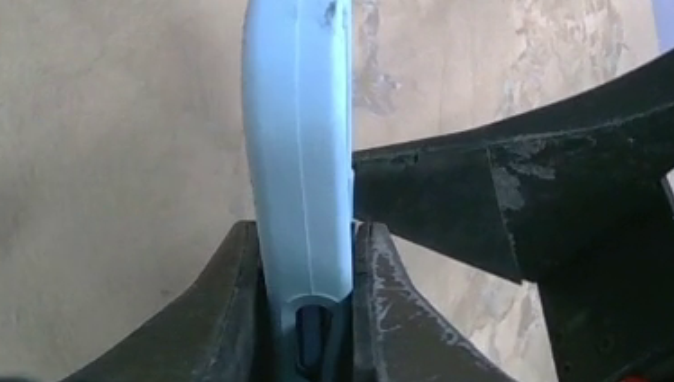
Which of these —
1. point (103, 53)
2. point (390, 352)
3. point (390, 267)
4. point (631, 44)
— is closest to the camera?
point (390, 352)

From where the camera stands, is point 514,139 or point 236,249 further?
point 514,139

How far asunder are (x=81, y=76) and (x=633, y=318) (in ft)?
0.51

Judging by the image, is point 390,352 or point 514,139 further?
point 514,139

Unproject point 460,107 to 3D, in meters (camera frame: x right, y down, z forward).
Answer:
(0.057, -0.039, 0.354)

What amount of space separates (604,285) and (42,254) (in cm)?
14.5

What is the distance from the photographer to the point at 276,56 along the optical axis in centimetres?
8.7

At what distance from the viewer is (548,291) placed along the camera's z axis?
223 mm

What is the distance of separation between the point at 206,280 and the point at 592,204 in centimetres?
12.7

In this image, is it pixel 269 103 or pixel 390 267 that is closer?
pixel 269 103

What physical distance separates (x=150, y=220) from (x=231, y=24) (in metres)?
0.07

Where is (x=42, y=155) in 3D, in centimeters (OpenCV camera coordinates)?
(-7.5, -0.9, 19.8)

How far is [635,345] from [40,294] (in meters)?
0.15

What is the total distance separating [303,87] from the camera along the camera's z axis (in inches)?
3.44

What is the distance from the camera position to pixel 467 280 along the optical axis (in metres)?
0.36

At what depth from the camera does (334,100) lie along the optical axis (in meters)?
0.09

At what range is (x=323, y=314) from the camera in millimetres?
108

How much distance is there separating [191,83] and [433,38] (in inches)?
5.41

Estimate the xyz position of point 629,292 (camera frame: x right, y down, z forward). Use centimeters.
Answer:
(7.4, 2.5, 19.6)

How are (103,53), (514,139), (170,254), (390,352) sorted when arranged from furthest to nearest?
(170,254)
(103,53)
(514,139)
(390,352)

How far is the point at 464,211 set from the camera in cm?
20.5

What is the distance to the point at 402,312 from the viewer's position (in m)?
0.10

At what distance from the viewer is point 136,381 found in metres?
0.08
